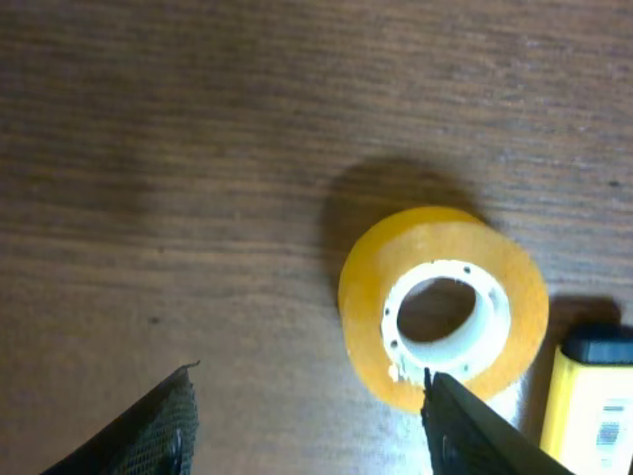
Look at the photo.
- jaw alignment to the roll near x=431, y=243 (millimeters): right by 30; up by 25
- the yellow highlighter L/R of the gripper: right
